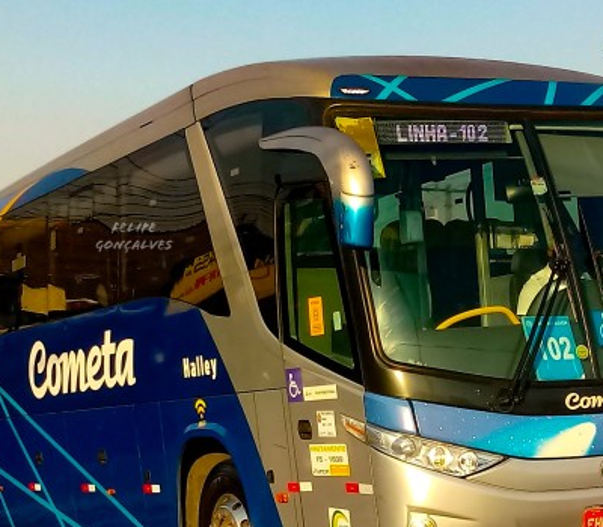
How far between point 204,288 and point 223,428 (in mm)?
1024

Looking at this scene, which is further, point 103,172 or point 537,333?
point 103,172

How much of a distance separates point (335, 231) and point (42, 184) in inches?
256

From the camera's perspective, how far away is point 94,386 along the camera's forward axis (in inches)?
508

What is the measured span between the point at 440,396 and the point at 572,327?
0.95 metres

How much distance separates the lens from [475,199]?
9327 millimetres

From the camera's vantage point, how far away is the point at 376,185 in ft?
30.2

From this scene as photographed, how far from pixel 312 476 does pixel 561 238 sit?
2.09 m

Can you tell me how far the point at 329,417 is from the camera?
926 centimetres

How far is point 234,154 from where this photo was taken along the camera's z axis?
416 inches

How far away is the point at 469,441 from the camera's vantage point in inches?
342

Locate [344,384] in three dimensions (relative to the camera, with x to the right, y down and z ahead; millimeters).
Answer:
(254, 716, 9117)

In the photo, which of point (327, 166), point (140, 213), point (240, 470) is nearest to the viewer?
point (327, 166)

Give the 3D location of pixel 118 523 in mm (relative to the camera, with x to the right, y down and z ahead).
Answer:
(-1486, 2110, 12549)

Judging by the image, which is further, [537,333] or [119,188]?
[119,188]

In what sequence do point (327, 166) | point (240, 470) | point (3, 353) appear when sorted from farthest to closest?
point (3, 353) → point (240, 470) → point (327, 166)

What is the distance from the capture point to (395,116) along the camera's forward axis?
31.3 feet

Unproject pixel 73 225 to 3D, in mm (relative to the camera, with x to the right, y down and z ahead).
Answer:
(-2068, -348, 14031)

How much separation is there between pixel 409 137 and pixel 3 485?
7.80 metres

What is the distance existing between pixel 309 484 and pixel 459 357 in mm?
1318

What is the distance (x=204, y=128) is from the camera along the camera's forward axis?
435 inches

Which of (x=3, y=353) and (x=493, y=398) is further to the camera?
(x=3, y=353)

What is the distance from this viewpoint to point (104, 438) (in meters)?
12.8
